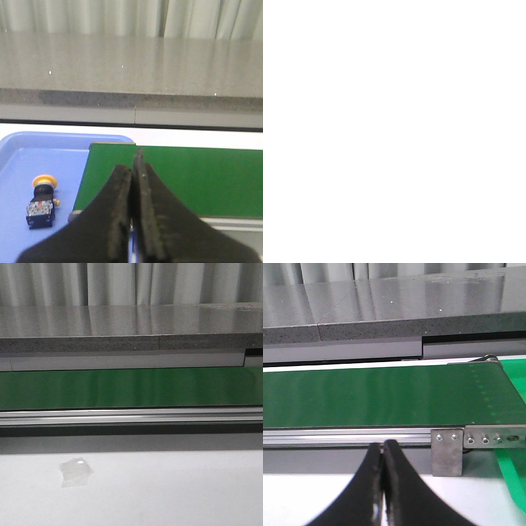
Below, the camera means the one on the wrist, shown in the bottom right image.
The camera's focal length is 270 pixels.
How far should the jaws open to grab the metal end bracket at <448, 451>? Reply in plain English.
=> The metal end bracket at <448, 451>: about 33 millimeters.
